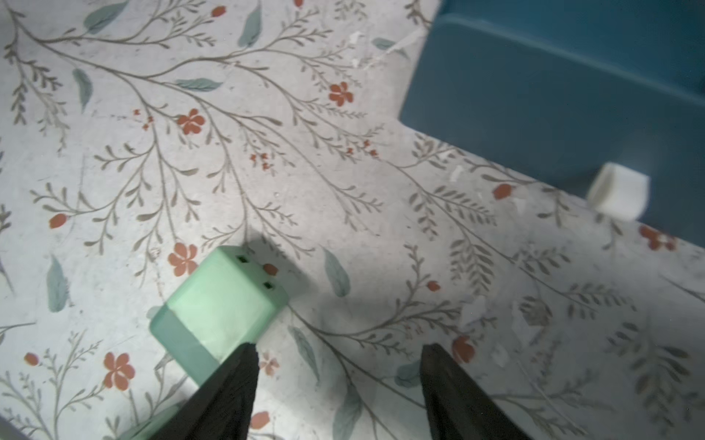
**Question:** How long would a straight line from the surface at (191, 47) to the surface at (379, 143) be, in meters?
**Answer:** Approximately 0.128m

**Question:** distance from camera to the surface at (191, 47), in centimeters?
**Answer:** Approximately 15.0cm

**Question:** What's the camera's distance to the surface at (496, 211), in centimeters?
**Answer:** Approximately 13.4cm

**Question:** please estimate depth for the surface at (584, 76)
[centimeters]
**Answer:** Approximately 7.2cm

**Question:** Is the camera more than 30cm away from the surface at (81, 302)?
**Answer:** No

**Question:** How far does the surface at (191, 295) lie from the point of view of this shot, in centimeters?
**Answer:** Approximately 10.9cm

